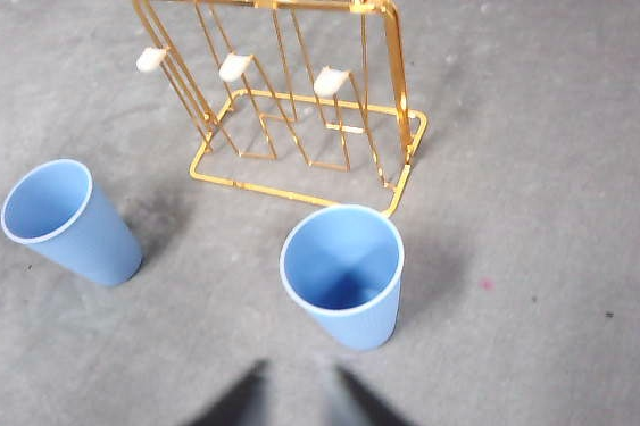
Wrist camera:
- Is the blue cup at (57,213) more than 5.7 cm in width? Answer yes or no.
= yes
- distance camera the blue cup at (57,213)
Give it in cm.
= 47.7
